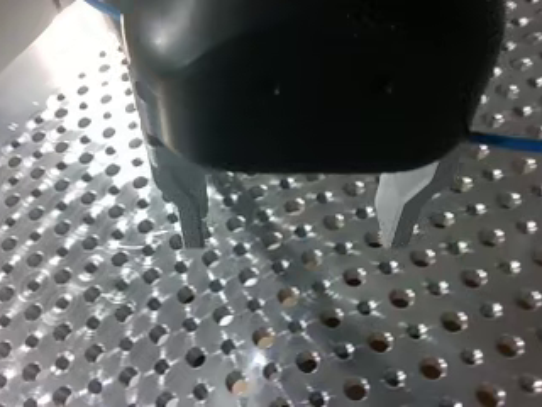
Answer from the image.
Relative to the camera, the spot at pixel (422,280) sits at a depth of 20.5 centimetres.
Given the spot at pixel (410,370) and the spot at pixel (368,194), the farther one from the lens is the spot at pixel (368,194).
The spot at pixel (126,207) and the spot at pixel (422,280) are 14.4 centimetres apart.
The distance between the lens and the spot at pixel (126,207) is 25.5 centimetres.
